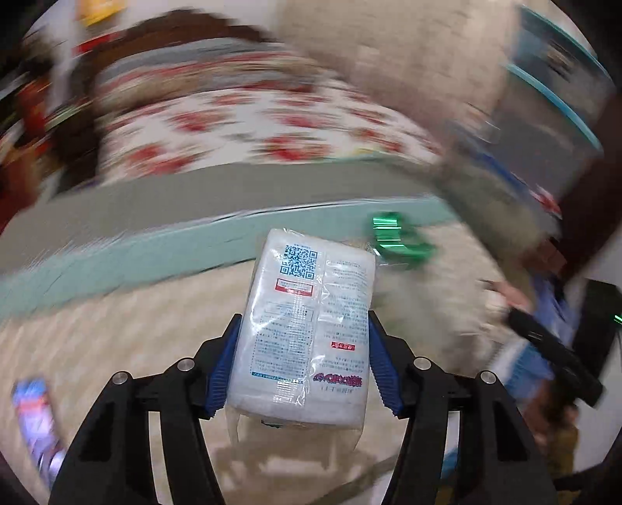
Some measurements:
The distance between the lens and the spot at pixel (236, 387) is 8.7 centimetres.
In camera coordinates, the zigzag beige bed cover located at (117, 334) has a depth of 19.2 centimetres.
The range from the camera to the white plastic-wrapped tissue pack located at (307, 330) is 10.5 centimetres.
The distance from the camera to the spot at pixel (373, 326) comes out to 10.7 centimetres.
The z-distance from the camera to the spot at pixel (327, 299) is 11.4 centimetres.
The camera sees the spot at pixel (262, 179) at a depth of 42.6 centimetres.
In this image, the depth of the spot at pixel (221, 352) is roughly 8.6 centimetres.
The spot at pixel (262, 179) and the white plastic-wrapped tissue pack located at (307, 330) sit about 38.1 centimetres from each other.
